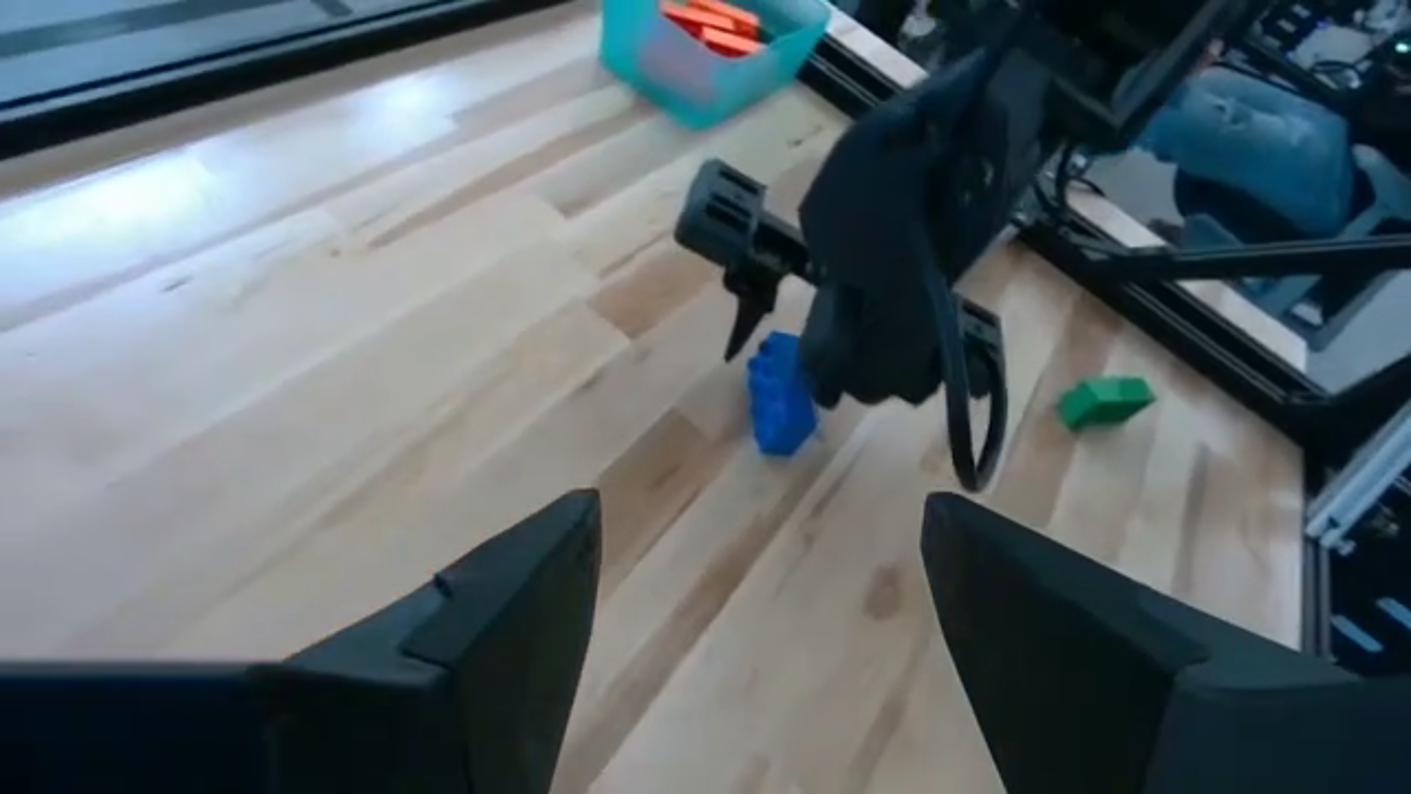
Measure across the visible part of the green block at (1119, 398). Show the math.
Actual size ≈ 6.5 cm
Opposite edges: (1060, 407), (1152, 394)
Apparent size = sqrt((1152 - 1060)^2 + (407 - 394)^2) = 93 px
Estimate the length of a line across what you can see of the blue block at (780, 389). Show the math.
Actual size ≈ 7.1 cm
Opposite edges: (774, 331), (788, 454)
Apparent size = sqrt((788 - 774)^2 + (454 - 331)^2) = 124 px
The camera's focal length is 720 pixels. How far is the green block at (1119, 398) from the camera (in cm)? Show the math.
Depth = focal length * actual size / apparent size = 720 * 6.5 / 93 = 50.3 cm
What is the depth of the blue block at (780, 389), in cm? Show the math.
Depth = focal length * actual size / apparent size = 720 * 7.1 / 124 = 41.2 cm
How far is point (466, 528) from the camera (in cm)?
32.0
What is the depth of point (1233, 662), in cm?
6.1
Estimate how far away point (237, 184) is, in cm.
38.3
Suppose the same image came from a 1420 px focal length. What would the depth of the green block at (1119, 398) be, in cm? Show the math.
Depth = focal length * actual size / apparent size = 1420 * 6.5 / 93 = 99.2 cm
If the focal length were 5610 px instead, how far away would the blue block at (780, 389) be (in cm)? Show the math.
Depth = focal length * actual size / apparent size = 5610 * 7.1 / 124 = 321.2 cm
